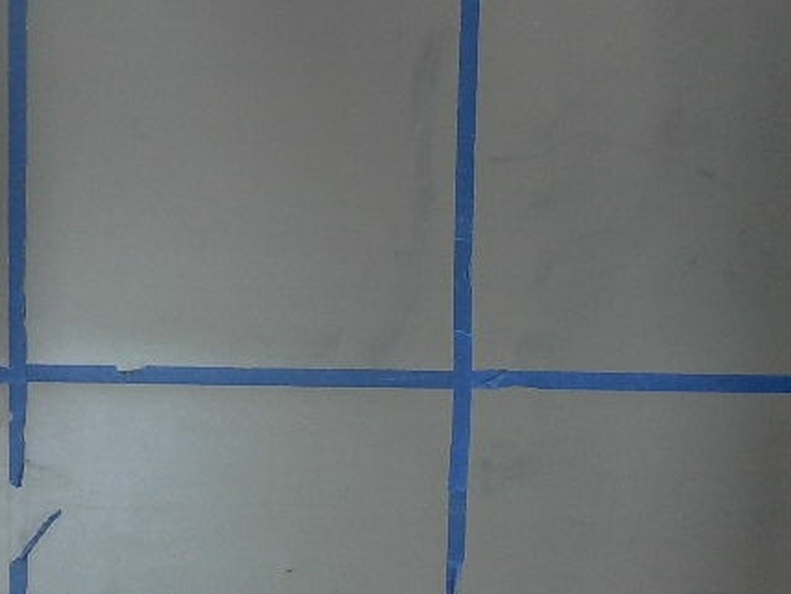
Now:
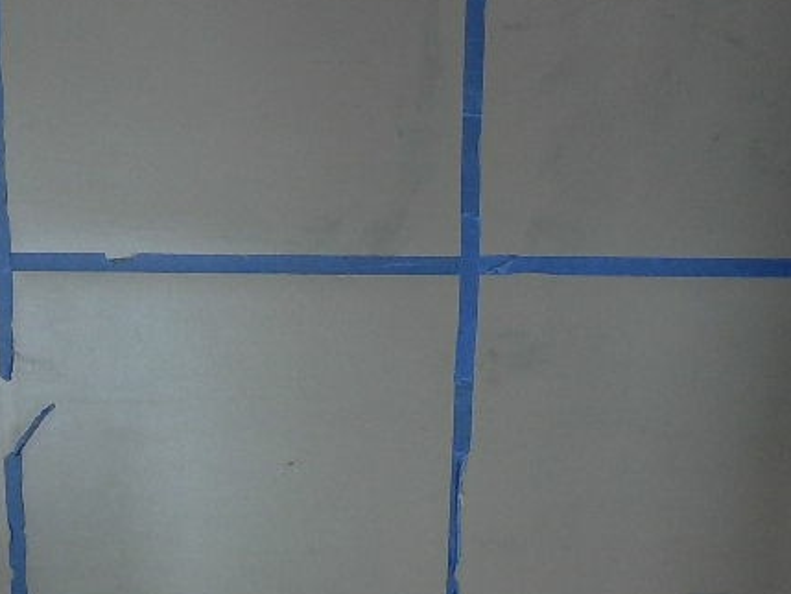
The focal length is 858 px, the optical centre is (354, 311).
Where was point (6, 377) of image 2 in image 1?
[16, 483]
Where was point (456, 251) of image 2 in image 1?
[449, 366]
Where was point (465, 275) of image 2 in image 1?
[458, 389]
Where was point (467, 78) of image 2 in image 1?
[458, 205]
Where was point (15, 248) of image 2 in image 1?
[31, 360]
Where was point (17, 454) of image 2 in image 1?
[23, 560]
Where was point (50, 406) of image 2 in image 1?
[57, 512]
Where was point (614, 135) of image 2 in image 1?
[597, 258]
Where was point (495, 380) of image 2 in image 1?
[487, 490]
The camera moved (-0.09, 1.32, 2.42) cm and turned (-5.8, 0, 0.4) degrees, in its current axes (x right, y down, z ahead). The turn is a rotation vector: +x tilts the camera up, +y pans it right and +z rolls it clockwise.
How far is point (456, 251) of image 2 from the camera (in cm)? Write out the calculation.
In image 1: (449, 366)
Lens distortion: small
Corrected for the turn = (449, 366) rotated by (5.8, 0, -0.4) degrees = (449, 278)
Shift in y = 278 − 251 = 27 px
Pixels from centre = 278 − 311 = -33 px
Depth = (focal length × move down − pixels from centre × move ahead) / shift = (858 × 1.32 − (-33) × 2.42) / 27 = (1132.56 − (-79.86)) / 27 = 1212.42 / 27 = 44.9 cm
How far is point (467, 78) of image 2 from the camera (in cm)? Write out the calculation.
In image 1: (458, 205)
Lens distortion: small
Corrected for the turn = (458, 205) rotated by (5.8, 0, -0.4) degrees = (459, 115)
Shift in y = 115 − 78 = 37 px
Pixels from centre = 115 − 311 = -196 px
Depth = (focal length × move down − pixels from centre × move ahead) / shift = (858 × 1.32 − (-196) × 2.42) / 37 = (1132.56 − (-474.32)) / 37 = 1606.88 / 37 = 43.4 cm
